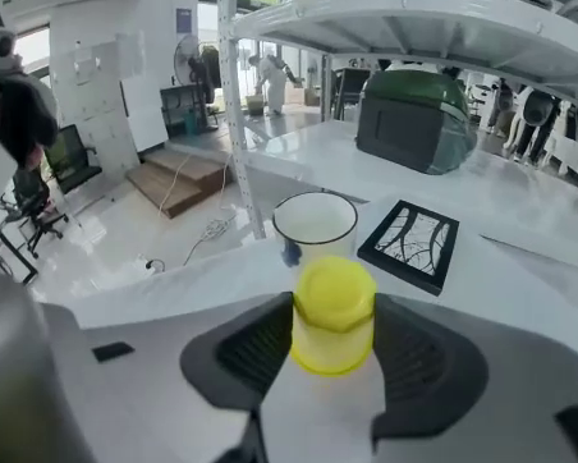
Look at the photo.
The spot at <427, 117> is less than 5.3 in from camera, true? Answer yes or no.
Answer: No
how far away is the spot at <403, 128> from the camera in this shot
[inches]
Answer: Approx. 14.8 in
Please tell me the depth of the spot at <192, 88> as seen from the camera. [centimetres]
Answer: Approx. 275.9 cm
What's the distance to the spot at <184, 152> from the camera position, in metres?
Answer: Approx. 2.247 m
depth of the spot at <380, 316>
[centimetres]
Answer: Approx. 9.1 cm
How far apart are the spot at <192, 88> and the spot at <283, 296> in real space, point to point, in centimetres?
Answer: Approx. 399.3 cm
